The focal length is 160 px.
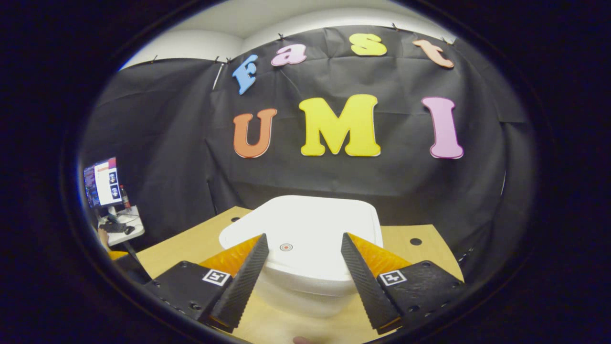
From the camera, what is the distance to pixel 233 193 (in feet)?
2.98

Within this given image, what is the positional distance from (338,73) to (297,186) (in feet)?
2.12

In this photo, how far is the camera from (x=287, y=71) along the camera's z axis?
631mm

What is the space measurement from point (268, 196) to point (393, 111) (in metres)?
0.76

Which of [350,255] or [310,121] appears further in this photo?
[310,121]

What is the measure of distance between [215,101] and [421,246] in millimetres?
1555

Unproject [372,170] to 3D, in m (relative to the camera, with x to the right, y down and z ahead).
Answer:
(0.258, -0.029, 0.569)

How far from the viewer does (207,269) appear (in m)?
0.06

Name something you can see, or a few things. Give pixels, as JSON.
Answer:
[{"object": "lid", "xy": [310, 222]}, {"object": "monitor", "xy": [101, 181]}]

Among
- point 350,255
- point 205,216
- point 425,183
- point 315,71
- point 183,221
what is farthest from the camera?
point 205,216

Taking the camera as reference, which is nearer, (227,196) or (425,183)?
(425,183)

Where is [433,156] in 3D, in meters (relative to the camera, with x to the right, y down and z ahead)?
(0.491, -0.092, 0.433)

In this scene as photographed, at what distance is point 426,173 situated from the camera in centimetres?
46.5

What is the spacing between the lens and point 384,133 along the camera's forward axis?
0.52 m

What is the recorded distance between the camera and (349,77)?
523 mm

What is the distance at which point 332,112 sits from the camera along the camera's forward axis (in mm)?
590

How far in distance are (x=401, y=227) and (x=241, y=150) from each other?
0.96 meters

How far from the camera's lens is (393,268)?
76mm
